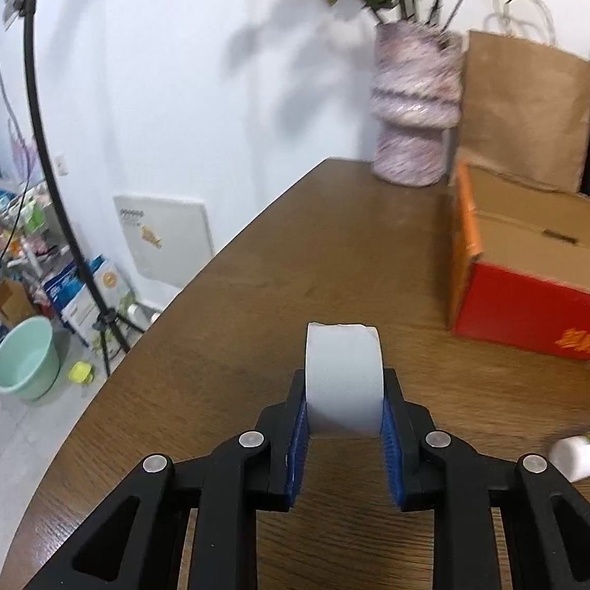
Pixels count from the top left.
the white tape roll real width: 2.5cm.
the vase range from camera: 33.6cm.
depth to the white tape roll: 10.0cm.
